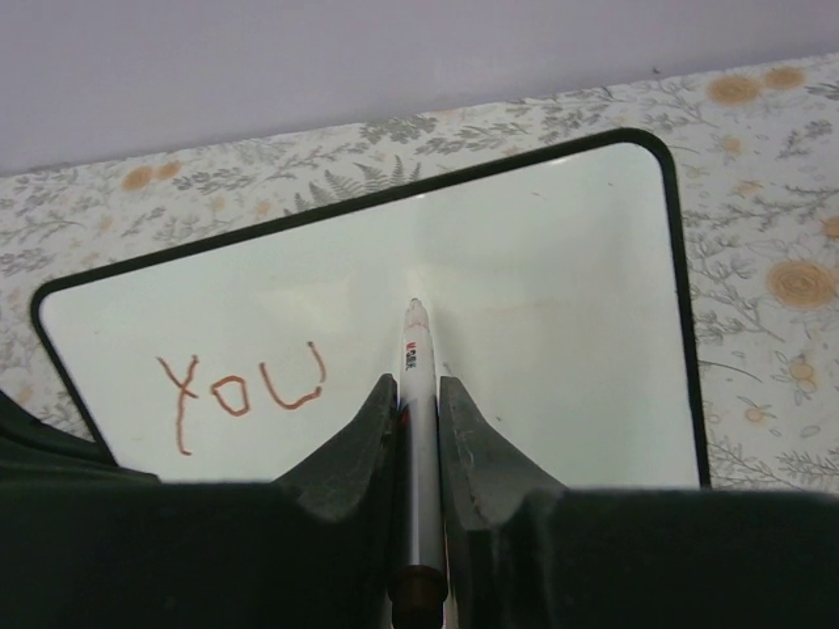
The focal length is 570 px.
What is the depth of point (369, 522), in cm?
7.0
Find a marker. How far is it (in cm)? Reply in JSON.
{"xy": [417, 579], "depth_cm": 8.3}
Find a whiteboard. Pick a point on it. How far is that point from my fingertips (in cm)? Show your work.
Where the fingertips would meet: at (421, 390), depth ≈ 14.9 cm
Whiteboard: at (528, 241), depth ≈ 24.3 cm
Forward = object depth − fingertip depth = 24.3 − 14.9 = 9.4 cm
Right of the fingertips ≈ 4.5 cm
Down from the fingertips ≈ -5.2 cm
Straight-line distance = √(forward² + right² + down²) = √(9.4² + 4.5² + (-5.2)²) = 11.6 cm
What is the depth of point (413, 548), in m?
0.086
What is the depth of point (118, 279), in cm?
26.0
